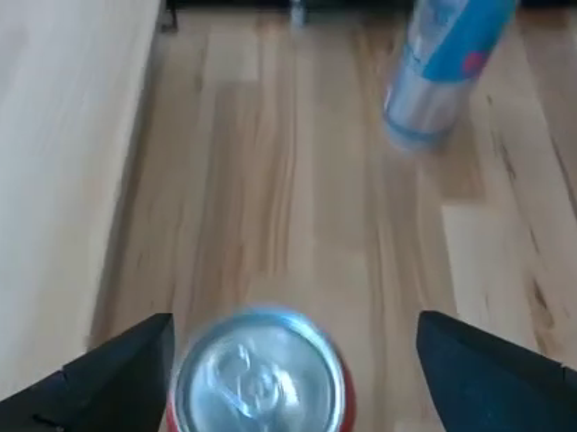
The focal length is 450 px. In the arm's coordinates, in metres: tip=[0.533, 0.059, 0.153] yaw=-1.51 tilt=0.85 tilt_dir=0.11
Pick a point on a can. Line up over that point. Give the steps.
Can: at (456, 28)
Spot straight below the gripper: (298, 372)
Error right in the image ≈ 0.094 m
Error up in the image ≈ 0.187 m
Image right, in the arm's axes = (cos(yaw), sin(yaw)) = (cos(-1.51), sin(-1.51)) = (0.061, -0.998)
Image up, in the arm's axes = (-sin(yaw), cos(yaw)) = (0.998, 0.061)
Move = error right * image right + error up * image up = 0.094 * (0.061, -0.998) + 0.187 * (0.998, 0.061) = (0.192, -0.082) m
Goal = tip + move = (0.533, 0.059) + (0.192, -0.082) = (0.725, -0.023) m
Length of the move = sqrt(0.192^2 + (-0.082)^2) = 0.209 m
Lined up before moving (within 0.02 m)? 0.209 >= 0.02, so no
